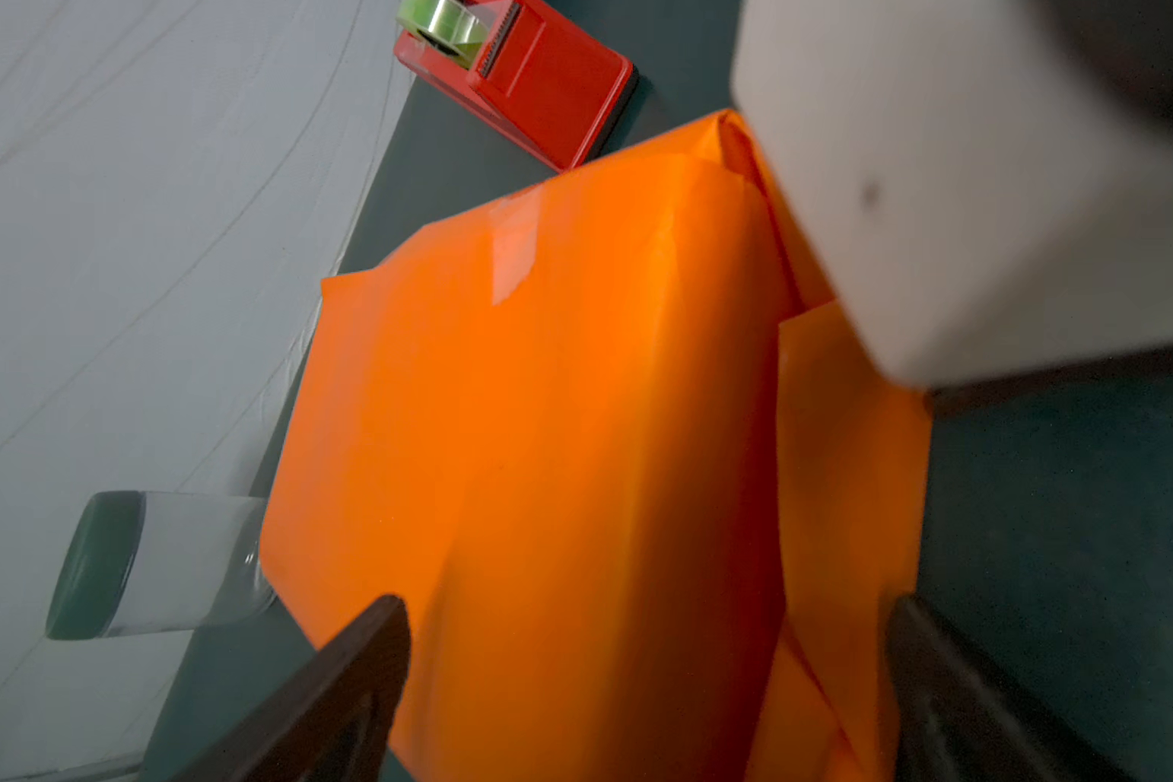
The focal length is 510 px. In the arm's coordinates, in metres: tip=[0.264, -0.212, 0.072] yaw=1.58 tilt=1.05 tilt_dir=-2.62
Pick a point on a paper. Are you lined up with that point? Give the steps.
Paper: at (557, 411)
Where the gripper would land, going straight down: (642, 631)
Error right in the image ~ -0.010 m
Error up in the image ~ 0.037 m
Image right, in the arm's axes = (cos(yaw), sin(yaw)) = (cos(1.58), sin(1.58)) = (-0.009, 1.000)
Image up, in the arm's axes = (-sin(yaw), cos(yaw)) = (-1.000, -0.009)
Move = error right * image right + error up * image up = -0.010 * (-0.009, 1.000) + 0.037 * (-1.000, -0.009) = (-0.037, -0.010) m
Goal = tip + move = (0.264, -0.212) + (-0.037, -0.010) = (0.227, -0.222) m
Length of the move = sqrt((-0.037)**2 + (-0.010)**2) = 0.038 m
Lined up (within 0.02 m)? 0.038 >= 0.02, so no
